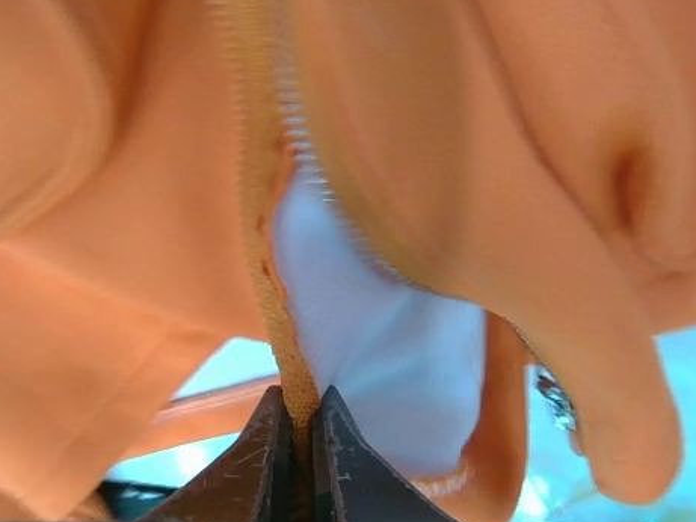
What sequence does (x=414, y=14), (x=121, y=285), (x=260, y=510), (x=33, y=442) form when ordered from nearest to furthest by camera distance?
(x=260, y=510)
(x=414, y=14)
(x=121, y=285)
(x=33, y=442)

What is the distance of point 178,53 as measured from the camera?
157mm

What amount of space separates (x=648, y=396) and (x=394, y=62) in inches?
3.81

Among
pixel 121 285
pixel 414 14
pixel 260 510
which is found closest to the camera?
pixel 260 510

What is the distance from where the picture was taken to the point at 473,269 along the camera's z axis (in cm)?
13.6

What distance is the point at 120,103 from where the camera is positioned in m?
0.16

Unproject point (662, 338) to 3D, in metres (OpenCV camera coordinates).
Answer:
(0.095, 0.024, 0.199)

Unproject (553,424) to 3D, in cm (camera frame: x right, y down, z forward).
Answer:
(7.1, 5.7, 22.4)

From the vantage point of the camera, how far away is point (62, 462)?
0.748ft

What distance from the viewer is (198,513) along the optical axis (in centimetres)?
7.4

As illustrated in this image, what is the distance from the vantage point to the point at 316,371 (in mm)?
129

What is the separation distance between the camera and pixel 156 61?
0.516 ft

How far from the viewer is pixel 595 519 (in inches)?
9.70

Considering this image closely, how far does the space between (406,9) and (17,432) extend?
194 mm

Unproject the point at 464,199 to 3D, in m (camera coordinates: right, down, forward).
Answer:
(0.023, -0.012, 0.134)

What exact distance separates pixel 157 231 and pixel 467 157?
0.288 ft

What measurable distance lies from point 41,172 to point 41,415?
0.10 m

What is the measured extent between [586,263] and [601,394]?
0.105ft

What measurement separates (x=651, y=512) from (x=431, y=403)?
14.2 cm

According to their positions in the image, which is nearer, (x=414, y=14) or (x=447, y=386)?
(x=414, y=14)

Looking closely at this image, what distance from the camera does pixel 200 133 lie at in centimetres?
16.5

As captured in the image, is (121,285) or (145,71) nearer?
(145,71)

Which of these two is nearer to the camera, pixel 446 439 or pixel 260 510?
pixel 260 510
